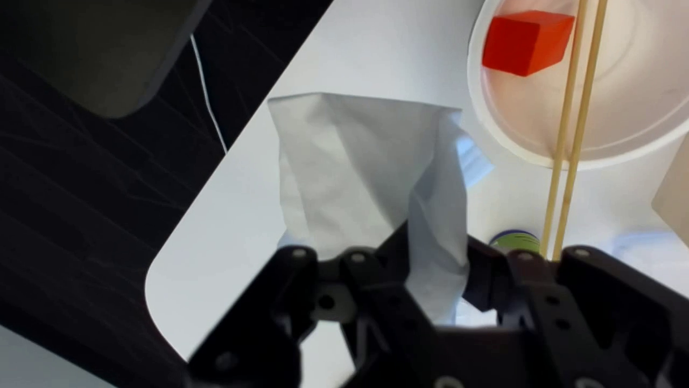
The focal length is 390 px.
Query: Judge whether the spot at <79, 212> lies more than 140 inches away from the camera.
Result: No
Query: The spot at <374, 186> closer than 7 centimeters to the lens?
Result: No
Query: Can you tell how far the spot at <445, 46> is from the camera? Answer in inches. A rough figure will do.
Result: 12 inches
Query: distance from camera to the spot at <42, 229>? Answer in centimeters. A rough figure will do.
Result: 152 centimeters
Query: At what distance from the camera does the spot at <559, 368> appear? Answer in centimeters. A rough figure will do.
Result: 7 centimeters
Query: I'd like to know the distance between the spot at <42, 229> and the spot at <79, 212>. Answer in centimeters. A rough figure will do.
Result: 21 centimeters
